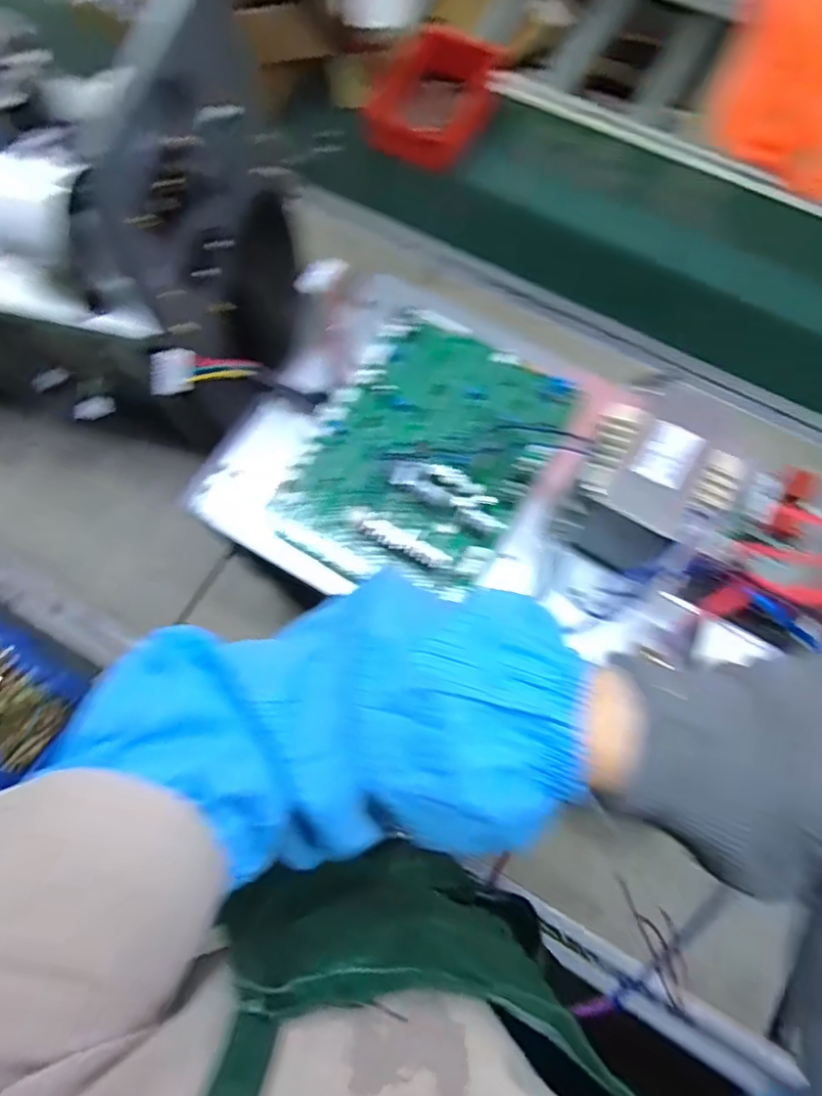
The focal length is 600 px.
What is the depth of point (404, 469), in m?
0.41
